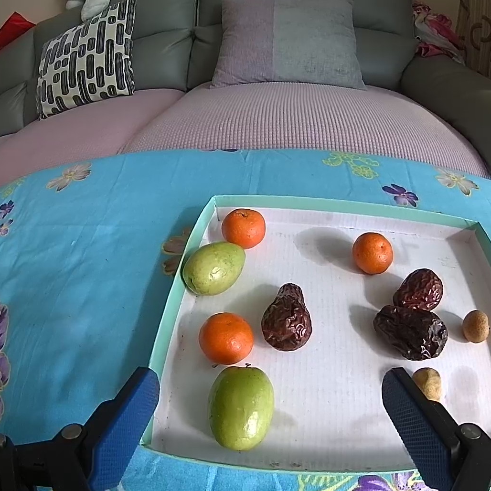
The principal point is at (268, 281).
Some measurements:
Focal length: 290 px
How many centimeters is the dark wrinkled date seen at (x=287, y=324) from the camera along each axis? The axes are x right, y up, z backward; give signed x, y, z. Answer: (1.2, -2.2, -18.2)
